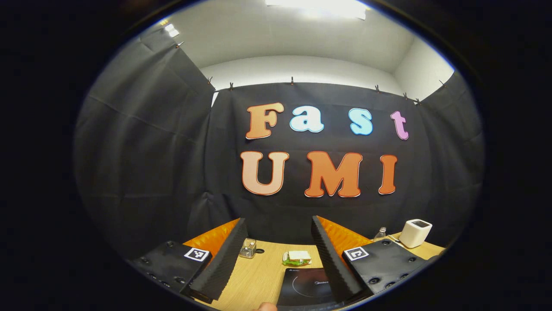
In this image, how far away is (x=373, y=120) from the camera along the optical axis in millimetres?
739

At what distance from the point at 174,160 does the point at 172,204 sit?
0.28m

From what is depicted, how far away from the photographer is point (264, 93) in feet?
3.12

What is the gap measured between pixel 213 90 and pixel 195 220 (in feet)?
4.04

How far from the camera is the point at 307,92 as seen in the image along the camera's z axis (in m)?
0.88

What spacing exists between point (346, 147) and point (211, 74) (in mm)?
2056

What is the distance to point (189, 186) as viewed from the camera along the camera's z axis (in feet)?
2.32

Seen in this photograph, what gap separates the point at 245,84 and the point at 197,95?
1.848 feet

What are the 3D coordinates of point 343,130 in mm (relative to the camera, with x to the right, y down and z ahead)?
(431, -187, 780)

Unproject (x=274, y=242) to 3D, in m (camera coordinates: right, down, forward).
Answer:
(-0.004, 0.659, 0.764)

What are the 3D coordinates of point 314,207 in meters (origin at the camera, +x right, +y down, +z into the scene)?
(0.236, 0.352, 0.755)

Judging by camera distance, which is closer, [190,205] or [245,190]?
[190,205]

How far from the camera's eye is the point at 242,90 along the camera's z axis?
1.00 meters

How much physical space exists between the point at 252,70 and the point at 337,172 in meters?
1.61

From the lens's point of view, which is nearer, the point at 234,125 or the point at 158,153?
the point at 158,153

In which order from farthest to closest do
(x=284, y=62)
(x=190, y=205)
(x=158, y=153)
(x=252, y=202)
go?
(x=284, y=62) > (x=252, y=202) > (x=190, y=205) > (x=158, y=153)

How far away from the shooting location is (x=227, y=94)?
1022mm

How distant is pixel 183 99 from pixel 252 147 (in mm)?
615

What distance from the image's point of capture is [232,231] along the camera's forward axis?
108 millimetres

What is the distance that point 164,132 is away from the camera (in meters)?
0.55

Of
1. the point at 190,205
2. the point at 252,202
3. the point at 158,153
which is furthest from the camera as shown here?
the point at 252,202

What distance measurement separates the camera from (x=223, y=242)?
0.09 meters
